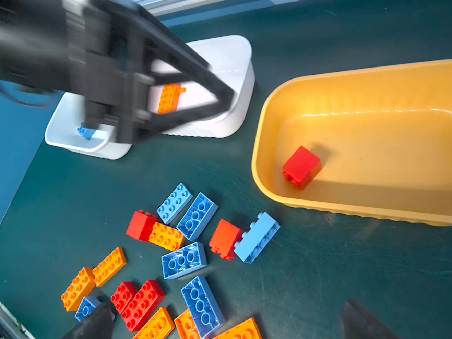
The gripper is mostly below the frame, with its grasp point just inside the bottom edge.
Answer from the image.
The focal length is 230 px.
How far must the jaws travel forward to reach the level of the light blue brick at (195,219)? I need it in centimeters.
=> 24.1 cm.
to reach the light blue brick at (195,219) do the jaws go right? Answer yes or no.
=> No.
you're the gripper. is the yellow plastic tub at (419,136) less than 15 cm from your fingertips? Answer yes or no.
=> No.
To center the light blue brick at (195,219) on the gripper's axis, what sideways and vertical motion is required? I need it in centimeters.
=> Left: 3.7 cm, down: 11.0 cm.
